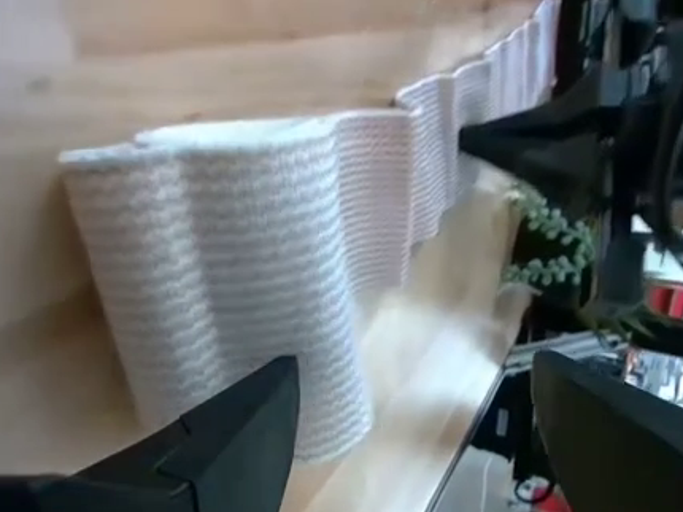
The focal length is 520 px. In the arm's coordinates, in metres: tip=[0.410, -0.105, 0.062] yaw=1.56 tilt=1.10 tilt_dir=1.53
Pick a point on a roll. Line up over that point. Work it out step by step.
Roll: pixel (243, 275)
Going straight down, the gripper lands at: (319, 351)
Gap right in the image ≈ -0.009 m
Gap up in the image ≈ 0.020 m
Image right, in the arm's axes = (cos(yaw), sin(yaw)) = (cos(1.56), sin(1.56)) = (0.011, 1.000)
Image up, in the arm's axes = (-sin(yaw), cos(yaw)) = (-1.000, 0.011)
Move = gap right · image right + gap up · image up = -0.009 · (0.011, 1.000) + 0.020 · (-1.000, 0.011) = (-0.020, -0.009) m
Goal = tip + move = (0.410, -0.105) + (-0.020, -0.009) = (0.390, -0.114) m
Distance to move = √((-0.020)² + (-0.009)²) = 0.022 m
Lined up before the move (within 0.02 m)? 0.022 ≥ 0.02, so no
